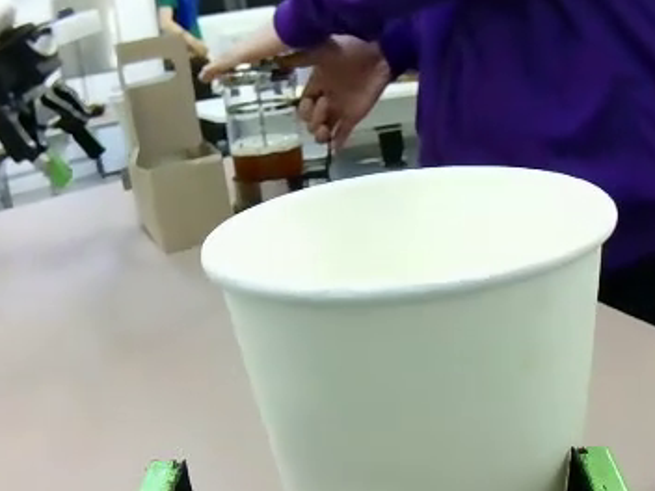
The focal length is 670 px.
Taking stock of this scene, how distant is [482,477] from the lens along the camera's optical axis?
11.2cm

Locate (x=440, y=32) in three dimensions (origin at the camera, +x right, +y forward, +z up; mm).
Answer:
(109, 638, 210)

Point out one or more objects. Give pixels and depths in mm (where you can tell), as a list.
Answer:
- glass jug [263, 136]
- cup [415, 397]: 103 mm

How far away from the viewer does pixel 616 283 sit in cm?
57.5

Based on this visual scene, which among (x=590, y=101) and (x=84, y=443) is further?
(x=590, y=101)

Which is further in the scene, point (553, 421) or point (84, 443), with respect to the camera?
point (84, 443)

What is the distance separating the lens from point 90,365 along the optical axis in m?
0.462

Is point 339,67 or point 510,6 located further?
point 339,67

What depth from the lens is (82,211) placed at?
92.5cm

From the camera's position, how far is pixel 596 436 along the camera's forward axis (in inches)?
12.40

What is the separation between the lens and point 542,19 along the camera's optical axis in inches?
21.17

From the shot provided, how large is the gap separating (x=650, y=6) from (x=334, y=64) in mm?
381

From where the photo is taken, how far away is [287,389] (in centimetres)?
11.6

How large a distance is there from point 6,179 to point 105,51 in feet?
13.551

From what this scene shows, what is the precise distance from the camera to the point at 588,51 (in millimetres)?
518

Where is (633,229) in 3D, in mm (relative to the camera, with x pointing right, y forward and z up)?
(264, 546, 17)

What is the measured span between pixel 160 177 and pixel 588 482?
0.611m

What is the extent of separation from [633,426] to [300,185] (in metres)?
0.539
